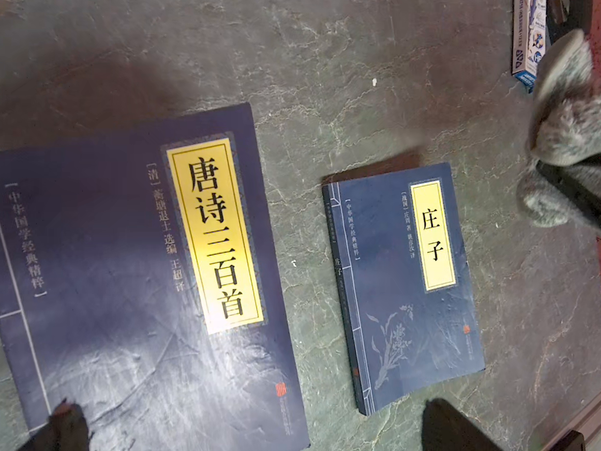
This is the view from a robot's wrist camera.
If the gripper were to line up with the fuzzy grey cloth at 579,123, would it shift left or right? right
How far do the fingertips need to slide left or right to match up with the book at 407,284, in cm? right 14 cm
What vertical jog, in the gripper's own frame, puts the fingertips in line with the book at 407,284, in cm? down 10 cm
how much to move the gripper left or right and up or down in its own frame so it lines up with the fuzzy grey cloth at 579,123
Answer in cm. right 20 cm, then up 4 cm
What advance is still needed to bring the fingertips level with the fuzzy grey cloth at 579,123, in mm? about 151 mm
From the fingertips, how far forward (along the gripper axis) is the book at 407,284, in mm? about 198 mm
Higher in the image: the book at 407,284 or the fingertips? the book at 407,284
